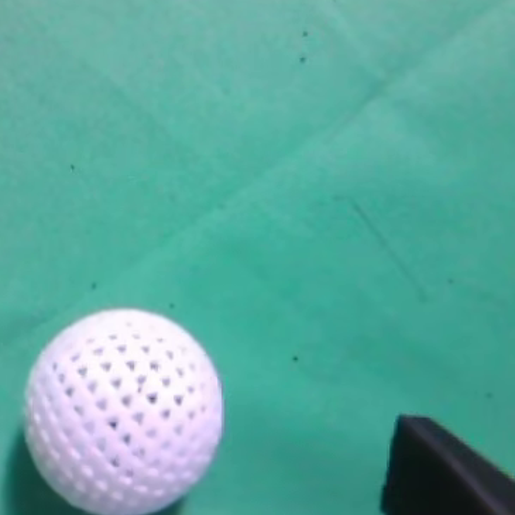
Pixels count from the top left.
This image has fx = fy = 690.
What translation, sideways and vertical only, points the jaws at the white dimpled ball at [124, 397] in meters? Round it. left: 0.01 meters, then up: 0.01 meters
